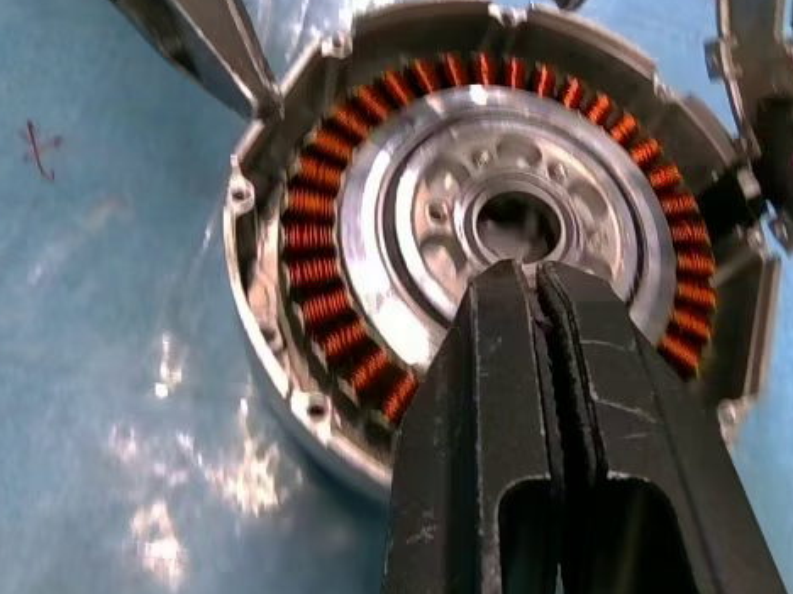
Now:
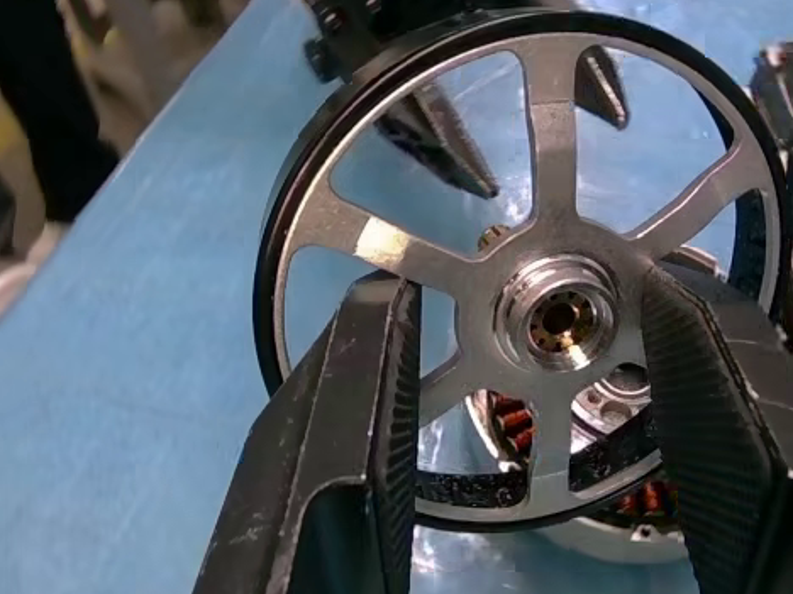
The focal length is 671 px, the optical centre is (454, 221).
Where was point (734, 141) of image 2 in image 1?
moved
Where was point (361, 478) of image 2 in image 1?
on the gripper
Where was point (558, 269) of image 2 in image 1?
moved
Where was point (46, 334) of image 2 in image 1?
out of view
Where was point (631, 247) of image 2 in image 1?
moved
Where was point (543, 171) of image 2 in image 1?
moved
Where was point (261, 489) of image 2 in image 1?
on the gripper
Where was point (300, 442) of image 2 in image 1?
on the gripper
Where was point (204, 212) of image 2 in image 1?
out of view
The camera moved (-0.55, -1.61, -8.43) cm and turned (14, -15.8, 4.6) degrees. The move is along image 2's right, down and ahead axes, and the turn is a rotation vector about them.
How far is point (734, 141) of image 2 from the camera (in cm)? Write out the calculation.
Match in image 1: it moved, so can't triangulate
Estimated depth ~ 10.1 cm
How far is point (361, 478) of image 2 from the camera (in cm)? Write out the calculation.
Match in image 1: it moves with the camera, so can't triangulate
Estimated depth ~ 5.9 cm
